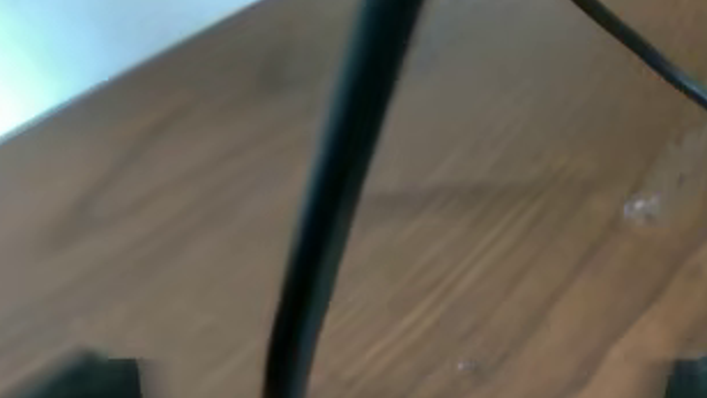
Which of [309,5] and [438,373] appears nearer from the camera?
[438,373]

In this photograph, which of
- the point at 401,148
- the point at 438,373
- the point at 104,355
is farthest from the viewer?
the point at 401,148

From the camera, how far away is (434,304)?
287mm

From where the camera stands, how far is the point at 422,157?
356mm

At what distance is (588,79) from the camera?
0.386 meters

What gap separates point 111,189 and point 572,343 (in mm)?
230

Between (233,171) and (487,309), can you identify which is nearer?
(487,309)

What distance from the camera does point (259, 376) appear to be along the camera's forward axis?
275mm

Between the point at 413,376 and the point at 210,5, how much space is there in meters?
0.304

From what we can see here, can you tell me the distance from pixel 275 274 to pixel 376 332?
5.4cm

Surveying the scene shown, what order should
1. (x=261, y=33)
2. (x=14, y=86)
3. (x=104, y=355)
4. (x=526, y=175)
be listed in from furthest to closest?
(x=261, y=33)
(x=14, y=86)
(x=526, y=175)
(x=104, y=355)

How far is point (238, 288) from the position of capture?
0.310 metres

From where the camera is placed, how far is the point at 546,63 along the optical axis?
15.92 inches

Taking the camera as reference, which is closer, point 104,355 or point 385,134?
point 104,355

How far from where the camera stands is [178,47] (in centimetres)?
47.8

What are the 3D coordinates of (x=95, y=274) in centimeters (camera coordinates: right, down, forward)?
(-10.8, 3.1, 32.9)

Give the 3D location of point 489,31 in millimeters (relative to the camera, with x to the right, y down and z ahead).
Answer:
(82, -101, 441)

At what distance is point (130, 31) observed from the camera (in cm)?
44.6

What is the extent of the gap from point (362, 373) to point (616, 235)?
11.6 cm

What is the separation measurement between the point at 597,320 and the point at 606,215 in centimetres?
5.7

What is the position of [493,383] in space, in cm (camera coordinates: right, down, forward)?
(4.8, 6.2, 25.7)

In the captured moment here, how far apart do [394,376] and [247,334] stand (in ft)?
0.199

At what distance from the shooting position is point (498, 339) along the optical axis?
0.270 meters
